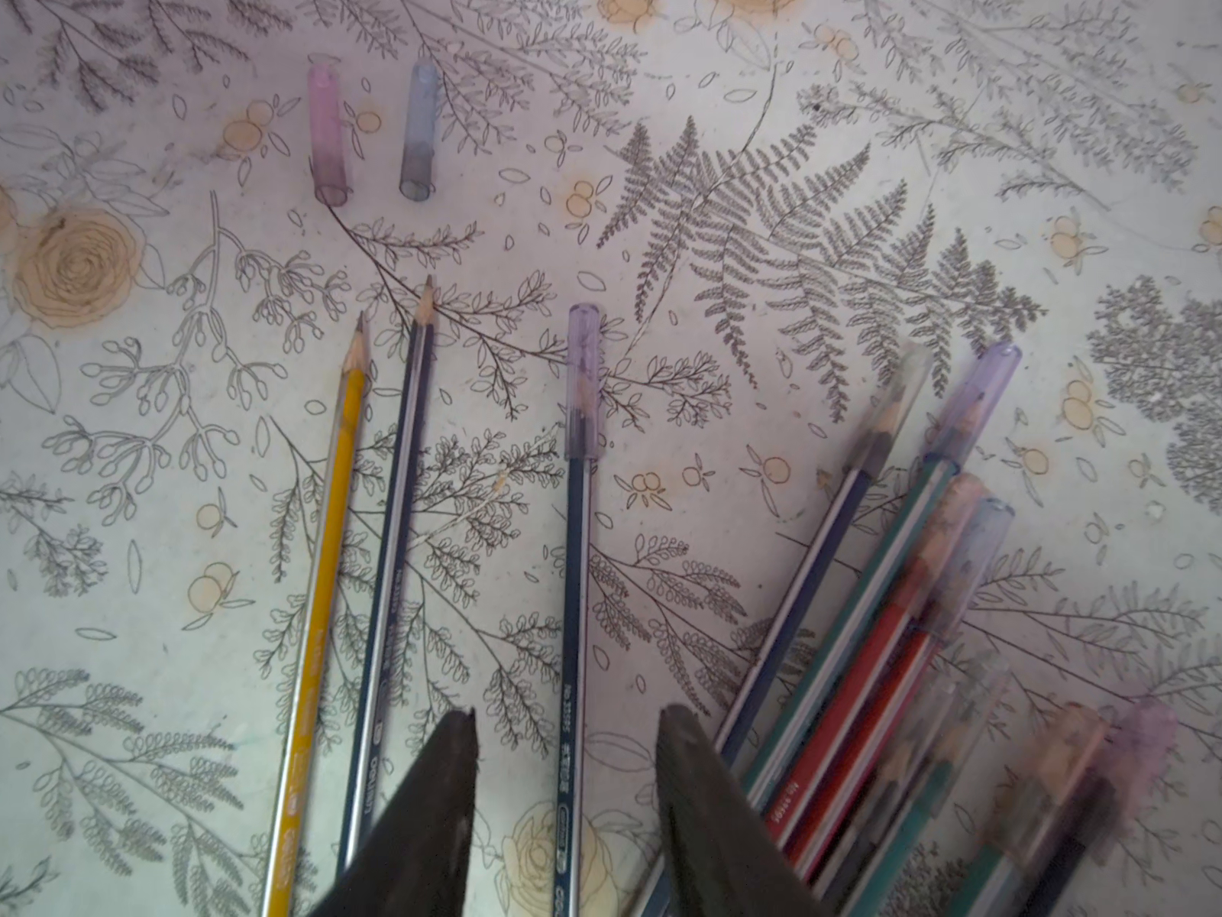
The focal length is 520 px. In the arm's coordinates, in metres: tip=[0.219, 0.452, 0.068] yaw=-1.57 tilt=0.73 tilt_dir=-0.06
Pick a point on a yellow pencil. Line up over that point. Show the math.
Yellow pencil: at (355, 364)
Going straight down, the gripper lands at: (556, 697)
Offset right in the picture ≈ -0.063 m
Offset up in the picture ≈ 0.088 m
Picture right, in the arm's axes = (cos(yaw), sin(yaw)) = (cos(-1.57), sin(-1.57)) = (0.001, -1.000)
Picture up, in the arm's axes = (-sin(yaw), cos(yaw)) = (1.000, 0.001)
Move = offset right · picture right + offset up · picture up = -0.063 · (0.001, -1.000) + 0.088 · (1.000, 0.001) = (0.088, 0.063) m
Target = tip + move = (0.219, 0.452) + (0.088, 0.063) = (0.307, 0.515) m
Length of the move = √(0.088² + 0.063²) = 0.108 m
Lined up to begin with (within 0.02 m)? 0.108 ≥ 0.02, so no
